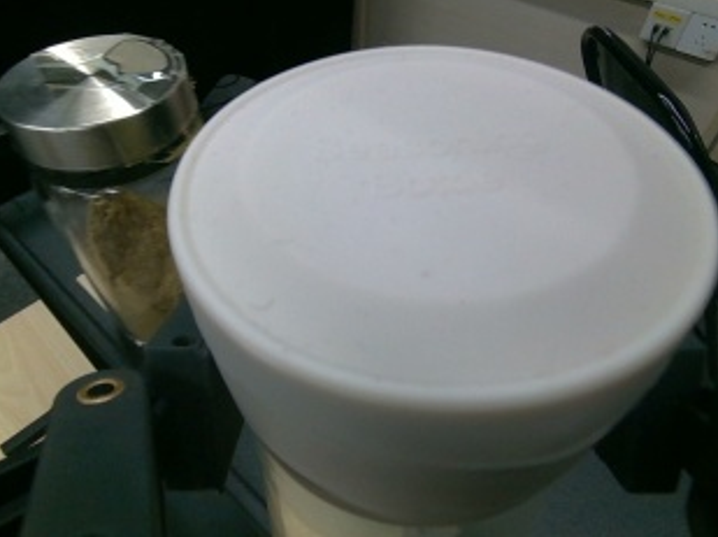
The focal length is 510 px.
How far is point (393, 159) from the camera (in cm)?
6.5
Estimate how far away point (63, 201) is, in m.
0.187
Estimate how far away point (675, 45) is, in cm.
155.7
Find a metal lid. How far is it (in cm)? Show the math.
Pixel: (94, 101)
Edge pixels: (3, 122), (192, 84)
Span in pixels = √((192 - 3)² + (122 - 84)²) = 193 px
Real span ≈ 6.4 cm
Depth = focal length · real span / span in pixels = 510 · 6.4 / 193 = 16.9 cm
